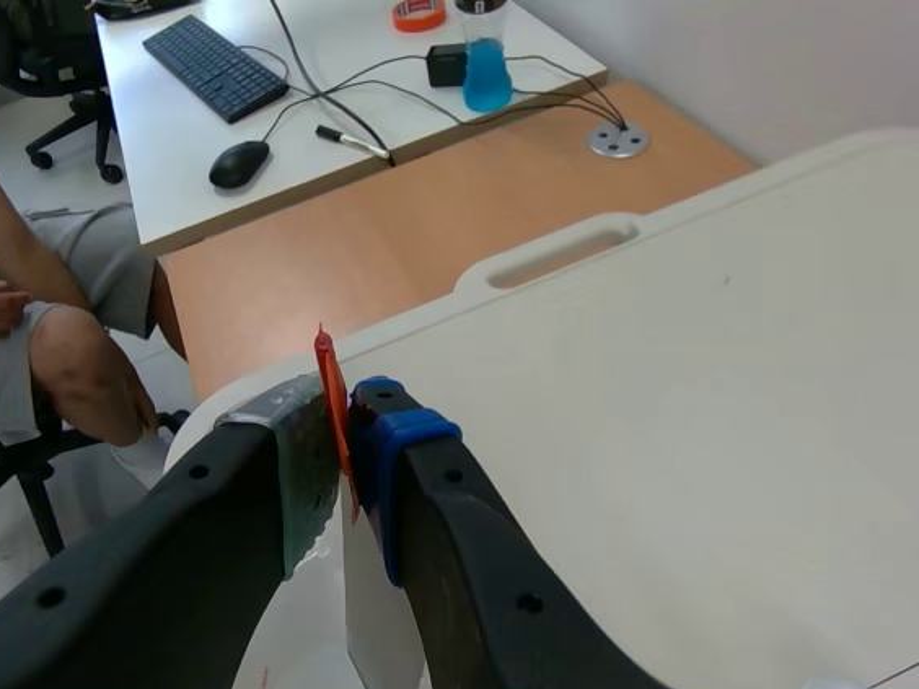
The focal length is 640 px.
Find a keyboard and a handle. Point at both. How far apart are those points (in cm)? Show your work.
Keyboard: at (219, 72), depth ≈ 102.0 cm
Handle: at (613, 228), depth ≈ 41.4 cm
Offset across the image ≈ 59.7 cm
Depth offset = 102.0 − 41.4 = 60.6 cm
Total distance = √(offset across the image² + depth offset²) = √(59.7² + 60.6²) = 85.1 cm
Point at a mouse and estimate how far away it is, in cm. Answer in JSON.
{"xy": [237, 166], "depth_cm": 84.1}
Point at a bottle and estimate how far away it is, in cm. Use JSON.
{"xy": [486, 88], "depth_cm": 84.9}
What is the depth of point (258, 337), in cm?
69.2
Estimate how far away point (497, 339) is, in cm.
36.1
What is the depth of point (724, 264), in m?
0.367
